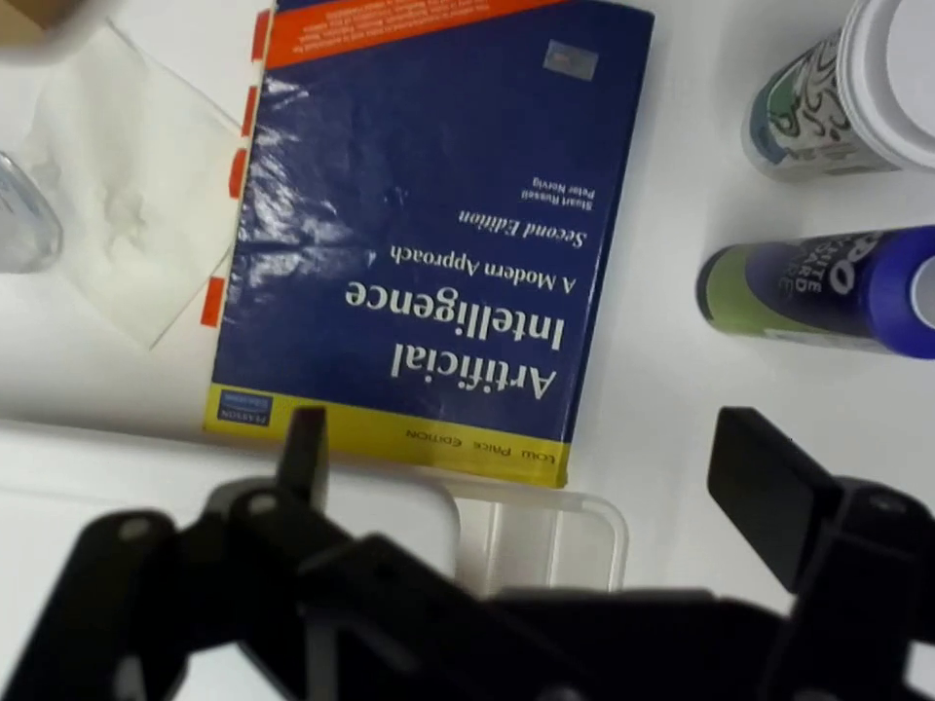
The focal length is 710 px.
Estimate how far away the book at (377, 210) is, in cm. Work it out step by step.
Physical span: about 18.0 cm
Edge pixels: (244, 188), (607, 250)
Span in pixels = sqrt((607 - 244)^2 + (250 - 188)^2) = 368 px
Distance = focal length * physical span / span in pixels = 710 * 18.0 / 368 = 34.7 cm
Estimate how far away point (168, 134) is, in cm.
37.8
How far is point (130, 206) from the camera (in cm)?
38.0
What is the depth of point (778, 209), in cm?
39.9
